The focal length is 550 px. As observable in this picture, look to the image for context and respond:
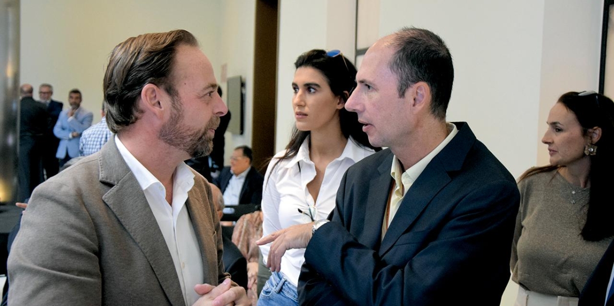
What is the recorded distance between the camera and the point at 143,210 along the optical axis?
1483mm

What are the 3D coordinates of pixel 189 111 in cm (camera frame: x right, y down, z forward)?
(-35, -12, 164)

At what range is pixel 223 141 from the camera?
8.40m

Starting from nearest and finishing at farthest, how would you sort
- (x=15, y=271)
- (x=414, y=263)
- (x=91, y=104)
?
(x=15, y=271) < (x=414, y=263) < (x=91, y=104)

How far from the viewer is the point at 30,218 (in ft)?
4.33

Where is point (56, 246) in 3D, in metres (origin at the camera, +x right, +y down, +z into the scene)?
(-0.58, 0.22, 1.28)

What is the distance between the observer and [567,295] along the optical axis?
2.50 m

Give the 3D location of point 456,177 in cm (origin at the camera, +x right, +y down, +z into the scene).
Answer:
(44, 7, 162)

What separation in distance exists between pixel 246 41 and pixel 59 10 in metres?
4.70

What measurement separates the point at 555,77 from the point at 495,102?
381 millimetres

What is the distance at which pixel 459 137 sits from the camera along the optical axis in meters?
1.69

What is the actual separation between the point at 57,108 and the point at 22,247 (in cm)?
1038

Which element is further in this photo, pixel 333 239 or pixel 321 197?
pixel 321 197

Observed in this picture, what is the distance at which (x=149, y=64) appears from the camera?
5.16 feet

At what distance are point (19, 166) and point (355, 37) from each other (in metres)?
6.78

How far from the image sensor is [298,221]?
8.13 ft

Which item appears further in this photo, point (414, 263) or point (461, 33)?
point (461, 33)

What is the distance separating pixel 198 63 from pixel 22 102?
29.7 feet

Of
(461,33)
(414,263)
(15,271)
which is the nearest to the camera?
(15,271)

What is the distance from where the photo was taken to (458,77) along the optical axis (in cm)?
343

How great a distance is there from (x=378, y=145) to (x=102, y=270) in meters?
0.90

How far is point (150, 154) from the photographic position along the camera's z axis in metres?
1.61

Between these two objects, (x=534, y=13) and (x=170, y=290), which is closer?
(x=170, y=290)
